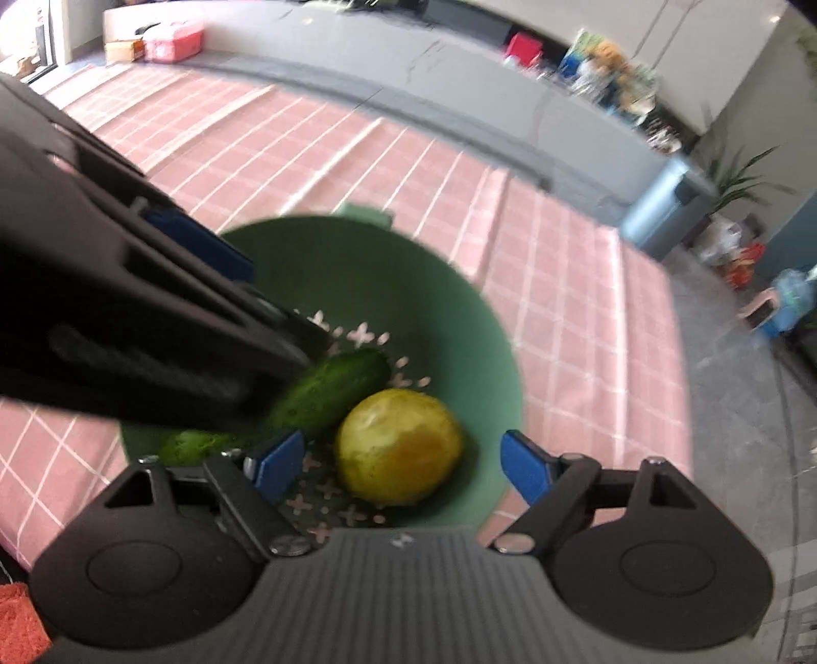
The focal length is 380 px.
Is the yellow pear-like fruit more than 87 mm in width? Nope.
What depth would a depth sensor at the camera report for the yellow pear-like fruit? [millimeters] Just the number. 175
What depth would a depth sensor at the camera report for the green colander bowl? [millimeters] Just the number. 240
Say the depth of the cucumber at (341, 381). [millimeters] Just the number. 204
